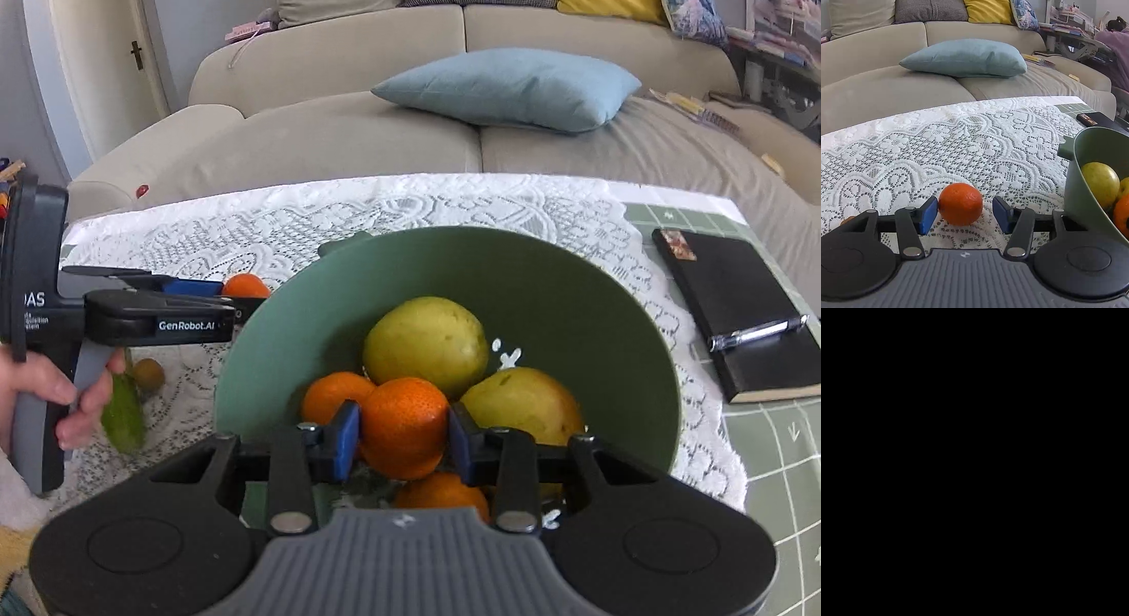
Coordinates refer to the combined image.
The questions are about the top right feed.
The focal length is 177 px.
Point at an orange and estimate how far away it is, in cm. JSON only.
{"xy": [961, 204], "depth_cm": 15.3}
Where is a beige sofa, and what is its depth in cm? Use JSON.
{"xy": [893, 78], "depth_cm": 54.1}
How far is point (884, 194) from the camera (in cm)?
19.9
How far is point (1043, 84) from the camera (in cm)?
58.9
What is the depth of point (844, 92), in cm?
48.0
